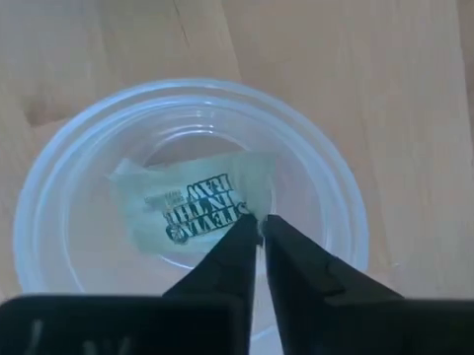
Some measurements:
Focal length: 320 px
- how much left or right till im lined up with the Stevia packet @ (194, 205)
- 2.5 cm left.
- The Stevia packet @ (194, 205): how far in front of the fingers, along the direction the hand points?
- 2.6 cm.
